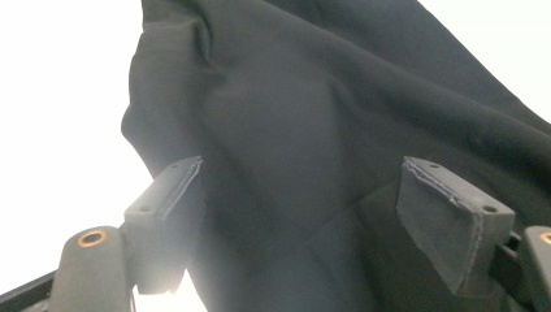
Looking at this photo, would you say the spot at pixel [317, 264] is nearer to the camera than the dark cloth at [312, 150]?
[A] No [B] Yes
[B] Yes

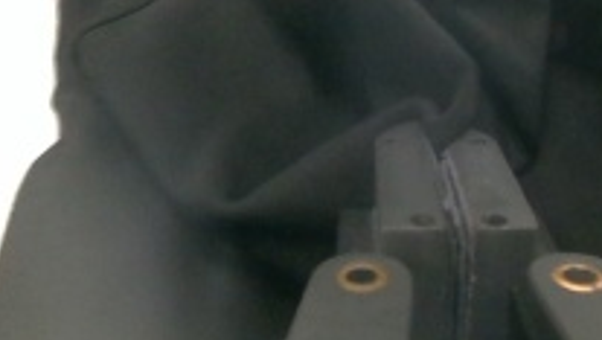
Looking at this photo, would you say the spot at pixel [45, 277] is nearer to the camera than the spot at pixel [187, 10]?
[A] Yes [B] No
[A] Yes

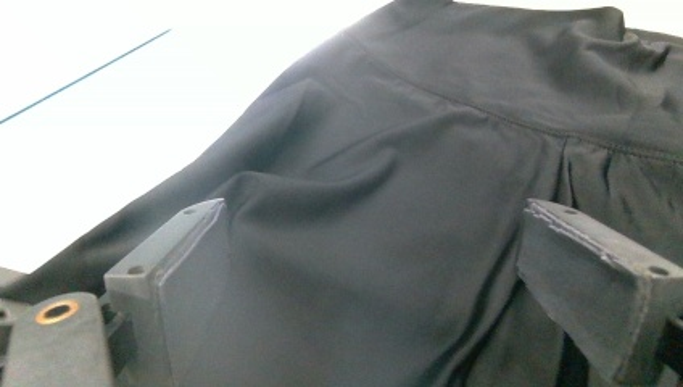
Looking at this photo, would you say the spot at pixel [513, 157] is nearer to the camera than the spot at pixel [121, 168]?
[A] Yes [B] No
[A] Yes

